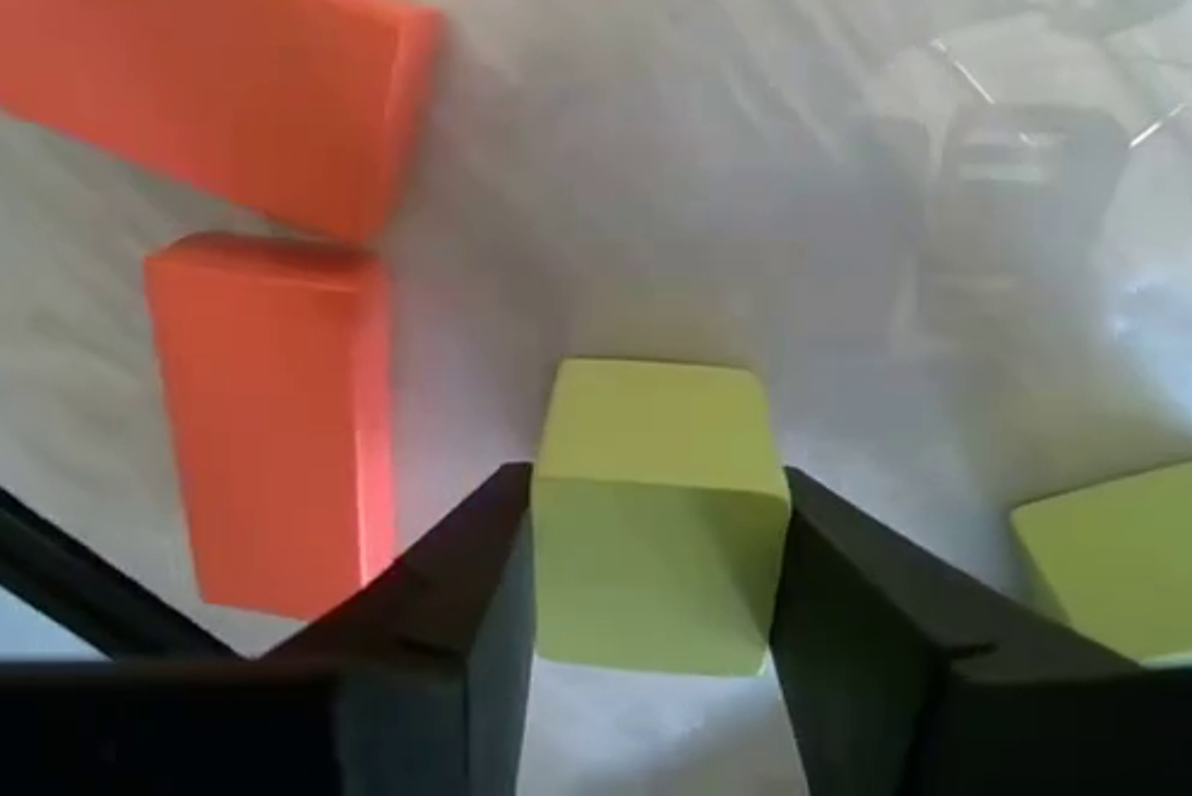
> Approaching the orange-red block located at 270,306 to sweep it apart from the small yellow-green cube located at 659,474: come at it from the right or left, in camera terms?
right
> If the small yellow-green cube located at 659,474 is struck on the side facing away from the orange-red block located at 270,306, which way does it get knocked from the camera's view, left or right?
left
